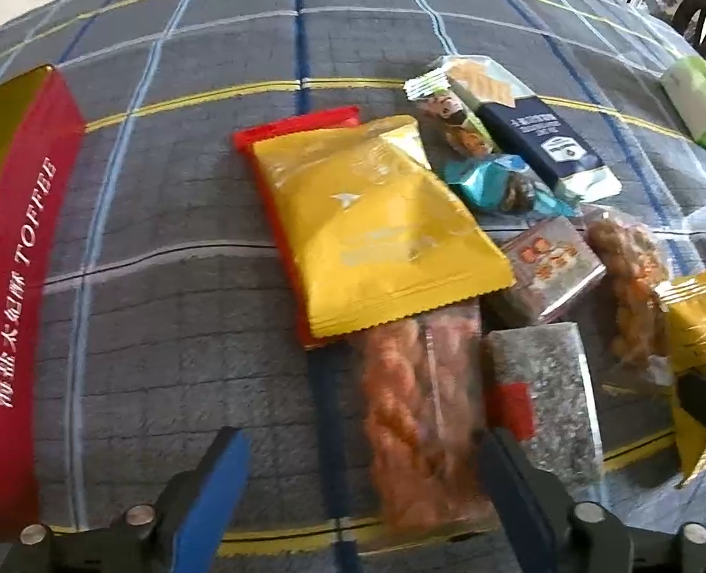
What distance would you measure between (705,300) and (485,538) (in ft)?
0.465

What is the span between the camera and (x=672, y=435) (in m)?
0.135

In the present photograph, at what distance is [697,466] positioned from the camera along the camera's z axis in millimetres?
113

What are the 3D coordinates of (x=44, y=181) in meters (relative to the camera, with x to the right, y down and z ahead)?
(-0.151, -0.056, 0.151)

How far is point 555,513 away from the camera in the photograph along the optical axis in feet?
0.222

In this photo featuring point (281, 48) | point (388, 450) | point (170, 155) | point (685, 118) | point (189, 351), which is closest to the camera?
point (388, 450)

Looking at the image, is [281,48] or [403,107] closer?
[403,107]

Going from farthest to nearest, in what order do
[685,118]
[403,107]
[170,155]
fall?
1. [685,118]
2. [403,107]
3. [170,155]

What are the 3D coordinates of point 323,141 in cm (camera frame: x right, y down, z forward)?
(-1.3, -6.3, 16.7)

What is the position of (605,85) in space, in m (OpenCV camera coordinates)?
(0.205, -0.174, 0.258)

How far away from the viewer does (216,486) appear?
8.4cm

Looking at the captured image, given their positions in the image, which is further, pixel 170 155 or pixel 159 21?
pixel 159 21

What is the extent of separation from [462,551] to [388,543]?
27mm

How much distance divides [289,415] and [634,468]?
0.481 ft

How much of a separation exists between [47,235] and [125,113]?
0.091 meters

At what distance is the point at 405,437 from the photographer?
0.379 ft

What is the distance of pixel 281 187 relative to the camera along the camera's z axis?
0.482 ft

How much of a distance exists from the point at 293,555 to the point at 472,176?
0.513 ft

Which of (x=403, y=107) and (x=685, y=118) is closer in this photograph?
(x=403, y=107)

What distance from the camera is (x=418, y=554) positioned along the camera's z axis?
0.112 metres

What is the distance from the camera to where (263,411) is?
132 millimetres

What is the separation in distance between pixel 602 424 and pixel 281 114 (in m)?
0.213

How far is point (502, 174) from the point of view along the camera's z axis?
15.6cm
